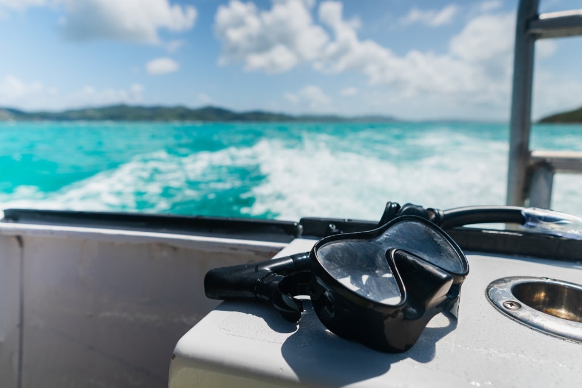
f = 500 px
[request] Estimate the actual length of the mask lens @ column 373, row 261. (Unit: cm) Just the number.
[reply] 13.5
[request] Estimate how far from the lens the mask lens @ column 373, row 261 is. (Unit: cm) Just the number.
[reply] 50.8
